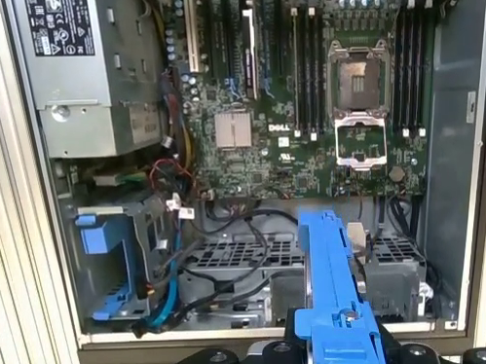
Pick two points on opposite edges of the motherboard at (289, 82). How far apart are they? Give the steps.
Physical span: about 31.6 cm
Edges: (177, 82), (431, 82)
Apparent span = 431 - 177 = 254 px
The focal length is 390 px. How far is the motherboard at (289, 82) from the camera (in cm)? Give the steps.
Depth = focal length * physical span / apparent span = 390 * 31.6 / 254 = 48.5 cm
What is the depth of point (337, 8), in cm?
45.3
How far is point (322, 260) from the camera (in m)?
0.18
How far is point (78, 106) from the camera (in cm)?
33.9
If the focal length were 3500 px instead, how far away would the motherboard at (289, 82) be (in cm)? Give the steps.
Depth = focal length * physical span / apparent span = 3500 * 31.6 / 254 = 435.4 cm
